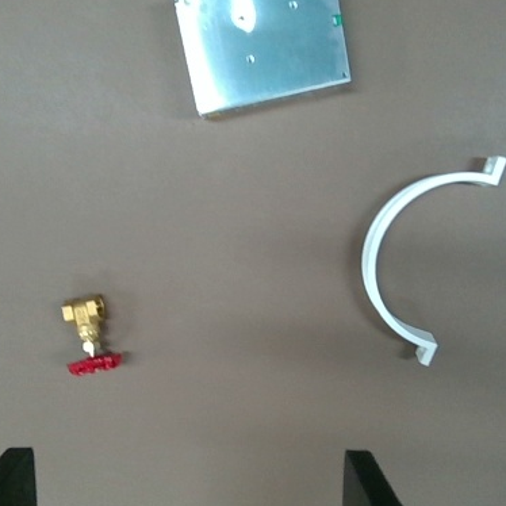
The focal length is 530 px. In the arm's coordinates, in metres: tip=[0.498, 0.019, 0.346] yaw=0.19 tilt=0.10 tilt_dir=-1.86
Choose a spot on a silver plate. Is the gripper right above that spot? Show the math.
Silver plate: pixel (261, 31)
Going straight down, the gripper lands at: (229, 279)
Gap right in the picture ≈ 0.031 m
Gap up in the picture ≈ 0.214 m
Picture right, in the arm's axes = (cos(yaw), sin(yaw)) = (cos(0.19), sin(0.19)) = (0.982, 0.189)
Picture up, in the arm's axes = (-sin(yaw), cos(yaw)) = (-0.189, 0.982)
Move = gap right × picture right + gap up × picture up = 0.031 × (0.982, 0.189) + 0.214 × (-0.189, 0.982) = (-0.010, 0.216) m
New position = tip + move = (0.498, 0.019) + (-0.010, 0.216) = (0.488, 0.235) m
Distance to move = √((-0.010)² + 0.216²) = 0.216 m
Lined up (within 0.02 m)? 0.216 ≥ 0.02, so no
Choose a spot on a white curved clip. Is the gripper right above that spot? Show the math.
White curved clip: pixel (490, 179)
Going straight down, the gripper lands at: (229, 279)
Gap right in the picture ≈ 0.231 m
Gap up in the picture ≈ 0.093 m
Picture right, in the arm's axes = (cos(yaw), sin(yaw)) = (cos(0.19), sin(0.19)) = (0.982, 0.189)
Picture up, in the arm's axes = (-sin(yaw), cos(yaw)) = (-0.189, 0.982)
Move = gap right × picture right + gap up × picture up = 0.231 × (0.982, 0.189) + 0.093 × (-0.189, 0.982) = (0.209, 0.135) m
New position = tip + move = (0.498, 0.019) + (0.209, 0.135) = (0.707, 0.154) m
Distance to move = √(0.209² + 0.135²) = 0.249 m
Lined up (within 0.02 m)? 0.249 ≥ 0.02, so no
